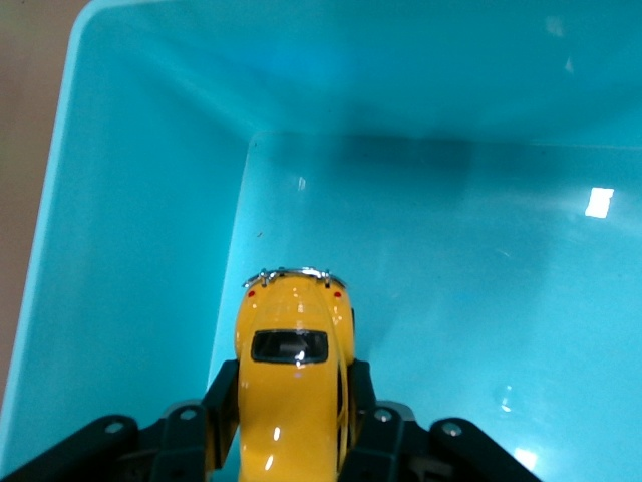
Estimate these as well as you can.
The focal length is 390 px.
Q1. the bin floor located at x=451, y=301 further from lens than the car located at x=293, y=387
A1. yes

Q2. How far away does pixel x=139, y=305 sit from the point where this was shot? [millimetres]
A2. Roughly 168 millimetres.

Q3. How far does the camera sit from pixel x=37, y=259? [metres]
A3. About 0.13 metres from the camera.

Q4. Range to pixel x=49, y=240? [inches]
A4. Roughly 5 inches from the viewpoint.

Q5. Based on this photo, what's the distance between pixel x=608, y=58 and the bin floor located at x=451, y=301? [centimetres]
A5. I'd say 10 centimetres.

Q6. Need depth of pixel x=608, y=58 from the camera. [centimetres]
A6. 11 centimetres.

